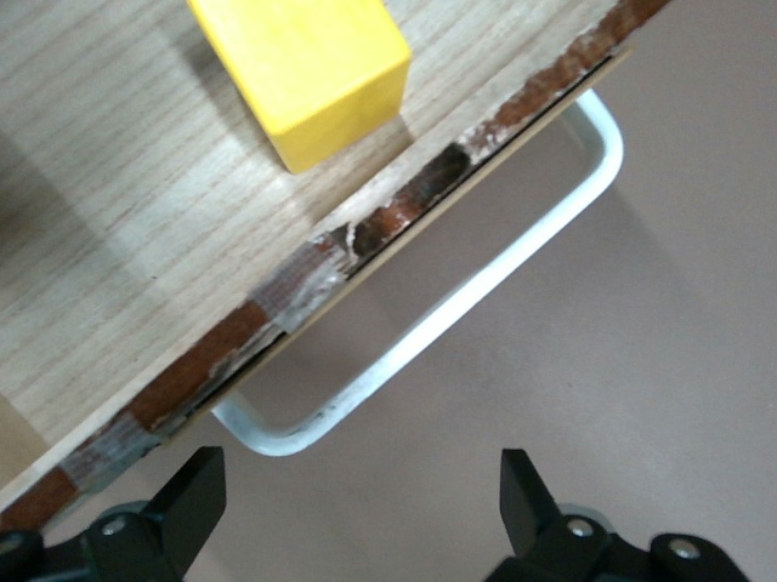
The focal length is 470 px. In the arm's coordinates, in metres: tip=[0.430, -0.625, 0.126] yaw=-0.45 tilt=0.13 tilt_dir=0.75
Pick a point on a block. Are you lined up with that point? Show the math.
Block: pixel (317, 67)
Where the gripper would land: (366, 402)
Offset right in the picture ≈ -0.010 m
Offset up in the picture ≈ 0.127 m
Picture right, in the arm's axes = (cos(yaw), sin(yaw)) = (cos(-0.45), sin(-0.45)) = (0.900, -0.435)
Picture up, in the arm's axes = (-sin(yaw), cos(yaw)) = (0.435, 0.900)
Move = offset right × picture right + offset up × picture up = -0.010 × (0.900, -0.435) + 0.127 × (0.435, 0.900) = (0.046, 0.119) m
Target = tip + move = (0.430, -0.625) + (0.046, 0.119) = (0.476, -0.506) m
Length of the move = √(0.046² + 0.119²) = 0.128 m
Lined up (within 0.02 m)? 0.128 ≥ 0.02, so no
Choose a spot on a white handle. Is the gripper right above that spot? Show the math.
White handle: pixel (589, 115)
Where the gripper would land: (366, 402)
Offset right in the picture ≈ 0.080 m
Offset up in the picture ≈ 0.122 m
Picture right, in the arm's axes = (cos(yaw), sin(yaw)) = (cos(-0.45), sin(-0.45)) = (0.900, -0.435)
Picture up, in the arm's axes = (-sin(yaw), cos(yaw)) = (0.435, 0.900)
Move = offset right × picture right + offset up × picture up = 0.080 × (0.900, -0.435) + 0.122 × (0.435, 0.900) = (0.125, 0.075) m
Target = tip + move = (0.430, -0.625) + (0.125, 0.075) = (0.555, -0.550) m
Length of the move = √(0.125² + 0.075²) = 0.146 m
Lined up (within 0.02 m)? 0.146 ≥ 0.02, so no
